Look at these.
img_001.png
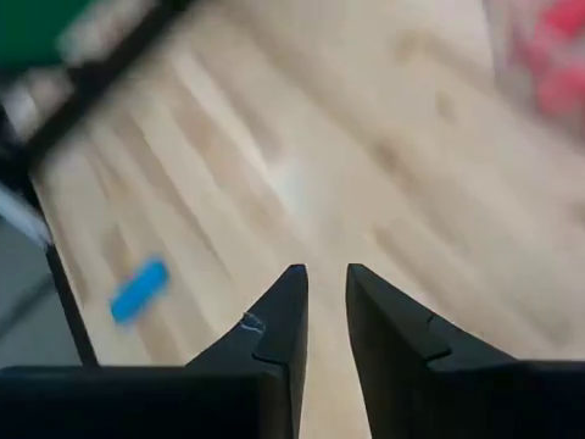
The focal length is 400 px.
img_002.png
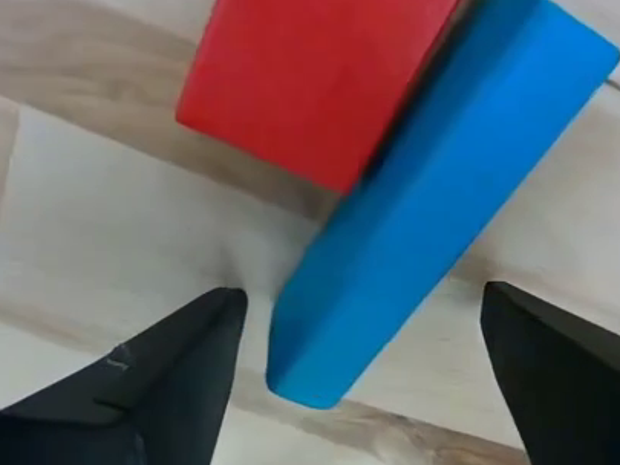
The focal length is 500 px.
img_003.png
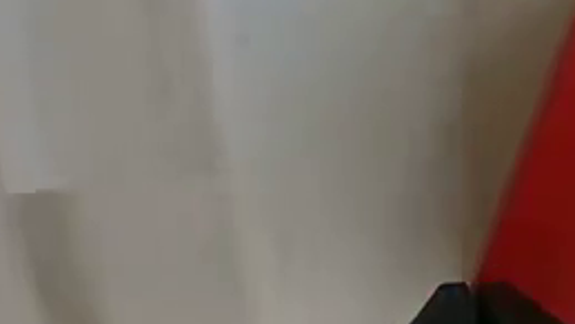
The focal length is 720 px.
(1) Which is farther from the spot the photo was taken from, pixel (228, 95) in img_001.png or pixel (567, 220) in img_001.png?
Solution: pixel (228, 95) in img_001.png
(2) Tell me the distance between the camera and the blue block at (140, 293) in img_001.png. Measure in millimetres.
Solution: approx. 428 mm
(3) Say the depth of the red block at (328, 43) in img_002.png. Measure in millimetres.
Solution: approx. 67 mm
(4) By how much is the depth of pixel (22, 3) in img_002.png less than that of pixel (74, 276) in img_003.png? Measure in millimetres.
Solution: 62 mm
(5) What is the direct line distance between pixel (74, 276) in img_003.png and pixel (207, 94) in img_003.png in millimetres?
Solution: approx. 44 mm
